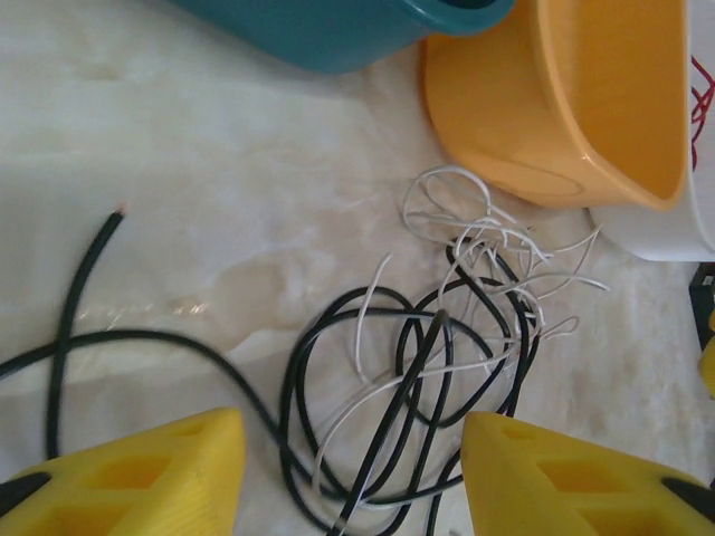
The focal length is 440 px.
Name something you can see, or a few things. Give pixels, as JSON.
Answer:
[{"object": "tangled cables", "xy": [416, 369]}]

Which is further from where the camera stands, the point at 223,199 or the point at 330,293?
the point at 330,293

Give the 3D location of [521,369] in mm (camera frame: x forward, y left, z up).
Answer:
(236, -92, -52)

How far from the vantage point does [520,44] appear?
15.1 centimetres

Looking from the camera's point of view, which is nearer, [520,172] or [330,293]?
[330,293]

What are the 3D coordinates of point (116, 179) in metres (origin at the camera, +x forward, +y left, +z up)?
(0.122, 0.065, 0.026)

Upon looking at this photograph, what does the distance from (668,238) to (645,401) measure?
6.19 inches

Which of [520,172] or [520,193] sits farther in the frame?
[520,193]

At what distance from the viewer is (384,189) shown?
186 millimetres

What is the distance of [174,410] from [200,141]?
82 mm

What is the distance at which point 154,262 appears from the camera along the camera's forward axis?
0.417 ft

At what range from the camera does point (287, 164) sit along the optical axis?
0.16 metres

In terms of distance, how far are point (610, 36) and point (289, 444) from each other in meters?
0.31

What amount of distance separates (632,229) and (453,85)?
186 mm

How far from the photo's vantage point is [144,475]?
0.07m

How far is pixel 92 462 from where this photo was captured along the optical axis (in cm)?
6.8

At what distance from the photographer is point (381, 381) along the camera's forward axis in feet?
0.59

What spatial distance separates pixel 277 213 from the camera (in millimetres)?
153
